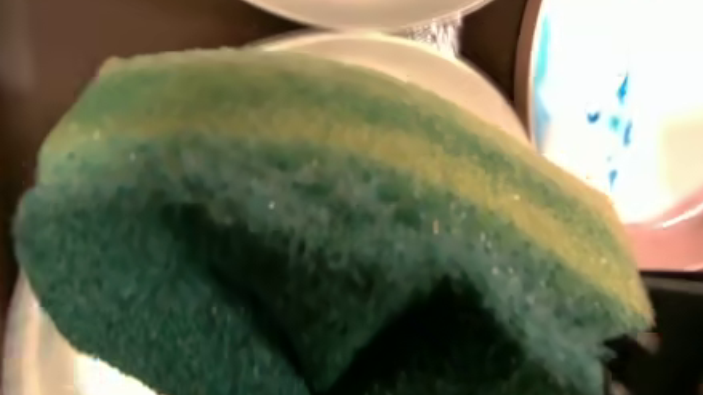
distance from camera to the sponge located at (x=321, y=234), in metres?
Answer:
0.062 metres
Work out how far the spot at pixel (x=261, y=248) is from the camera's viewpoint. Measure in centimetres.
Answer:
6.2 centimetres
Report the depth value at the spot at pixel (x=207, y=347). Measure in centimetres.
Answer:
6.4 centimetres
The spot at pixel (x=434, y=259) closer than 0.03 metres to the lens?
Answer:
No
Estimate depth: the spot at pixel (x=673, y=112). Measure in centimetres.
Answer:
24.6 centimetres
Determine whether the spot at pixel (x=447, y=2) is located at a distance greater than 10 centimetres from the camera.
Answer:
Yes
